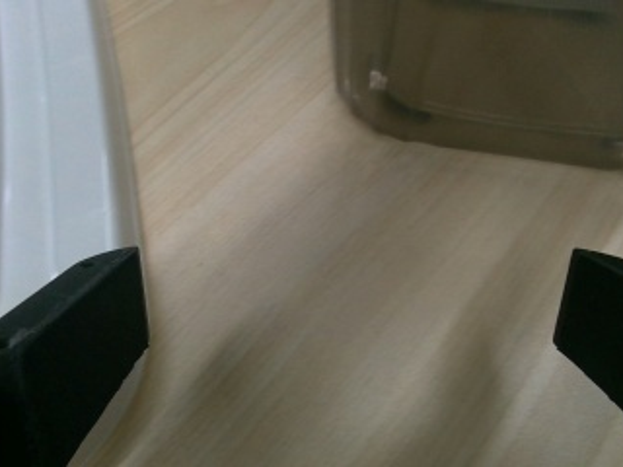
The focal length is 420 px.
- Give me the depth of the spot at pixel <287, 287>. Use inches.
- 4.8 in.
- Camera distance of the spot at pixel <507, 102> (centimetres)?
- 15.1 cm.
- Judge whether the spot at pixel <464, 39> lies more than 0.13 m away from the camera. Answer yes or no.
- Yes.
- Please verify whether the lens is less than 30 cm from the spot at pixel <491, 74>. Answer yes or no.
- Yes.
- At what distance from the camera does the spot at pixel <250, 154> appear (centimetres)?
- 14.1 cm.
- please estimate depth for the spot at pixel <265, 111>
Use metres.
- 0.148 m.
